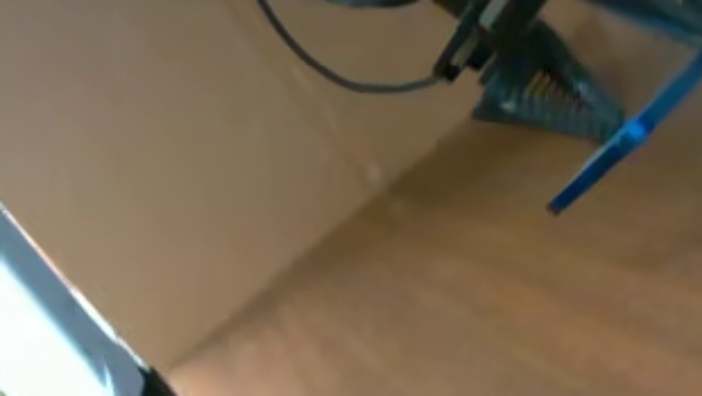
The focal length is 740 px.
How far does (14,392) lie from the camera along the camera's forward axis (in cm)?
37.3

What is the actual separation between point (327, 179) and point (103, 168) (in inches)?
11.93

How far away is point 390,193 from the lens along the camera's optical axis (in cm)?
103.0

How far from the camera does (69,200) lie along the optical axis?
0.94 m

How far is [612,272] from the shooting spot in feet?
1.78

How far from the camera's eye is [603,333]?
488 mm

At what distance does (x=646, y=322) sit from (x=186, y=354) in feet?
2.23

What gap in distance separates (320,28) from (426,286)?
44.5 cm

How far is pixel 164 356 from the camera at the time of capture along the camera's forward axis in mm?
989

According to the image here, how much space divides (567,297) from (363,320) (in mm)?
243

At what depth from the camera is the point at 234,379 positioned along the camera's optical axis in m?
0.81

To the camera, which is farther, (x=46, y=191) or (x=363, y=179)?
(x=363, y=179)

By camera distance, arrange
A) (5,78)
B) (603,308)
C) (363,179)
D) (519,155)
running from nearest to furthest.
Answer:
1. (603,308)
2. (519,155)
3. (5,78)
4. (363,179)

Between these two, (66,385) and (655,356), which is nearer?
(66,385)

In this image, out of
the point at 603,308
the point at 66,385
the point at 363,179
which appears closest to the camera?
the point at 66,385

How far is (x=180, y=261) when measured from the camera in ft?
3.23

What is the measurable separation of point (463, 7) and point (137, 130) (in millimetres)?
689

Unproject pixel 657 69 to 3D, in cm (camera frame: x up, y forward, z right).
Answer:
(13.2, 80.6, 31.7)

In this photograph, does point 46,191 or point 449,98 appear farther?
point 449,98

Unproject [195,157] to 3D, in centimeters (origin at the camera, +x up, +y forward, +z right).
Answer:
(5.4, 98.3, -21.0)

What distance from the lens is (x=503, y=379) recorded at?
0.51m

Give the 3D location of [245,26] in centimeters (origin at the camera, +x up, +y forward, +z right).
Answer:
(22.7, 98.7, -14.2)

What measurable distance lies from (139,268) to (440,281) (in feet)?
1.50
